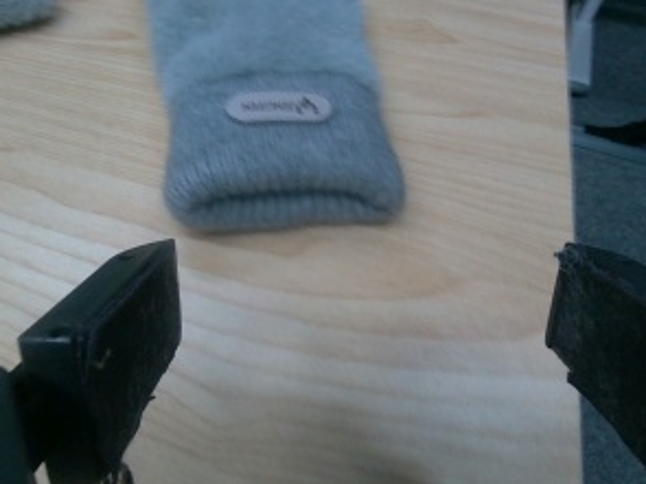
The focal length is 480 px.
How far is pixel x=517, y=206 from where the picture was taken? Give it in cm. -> 19.7 centimeters, roughly.
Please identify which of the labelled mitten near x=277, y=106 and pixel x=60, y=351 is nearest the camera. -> Pretty sure it's pixel x=60, y=351.
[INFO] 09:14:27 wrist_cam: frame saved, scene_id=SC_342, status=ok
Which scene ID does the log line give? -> The log line gives the scene ID as SC_342.
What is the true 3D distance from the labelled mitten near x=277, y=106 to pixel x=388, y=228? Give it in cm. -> I get 6.2 centimeters.
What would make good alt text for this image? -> Grey knitwear with an oval label on a light tabletop, seen between dark gripper fingers.
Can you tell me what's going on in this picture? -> A grey knitted item with a small oval label lies on a pale wood-grain table, with two dark gripper fingers in the foreground.
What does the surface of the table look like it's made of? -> Pale wood or wood-effect laminate
